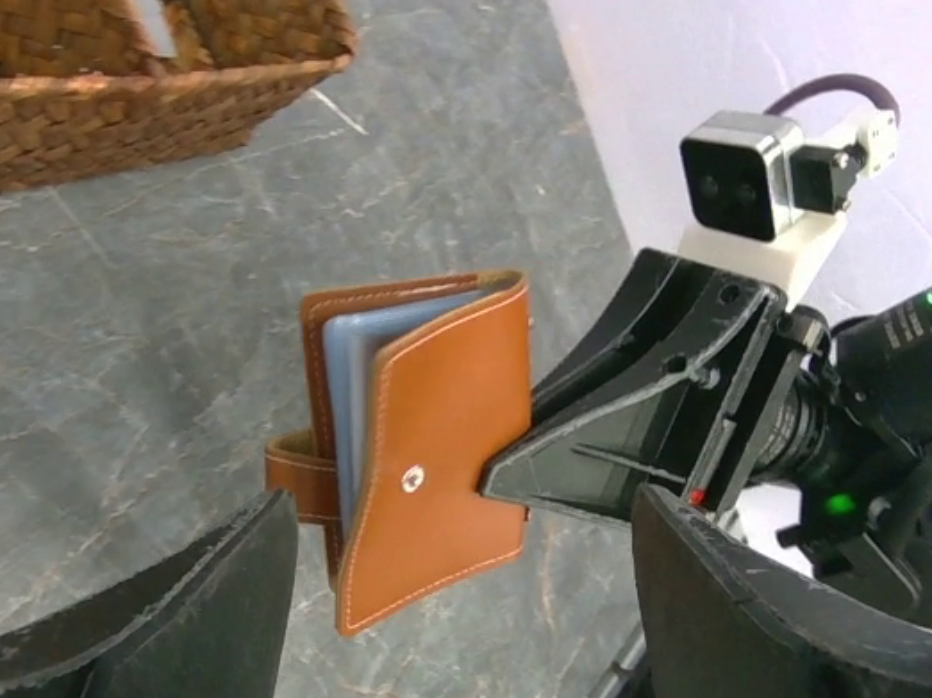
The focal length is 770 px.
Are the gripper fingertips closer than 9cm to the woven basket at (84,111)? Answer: No.
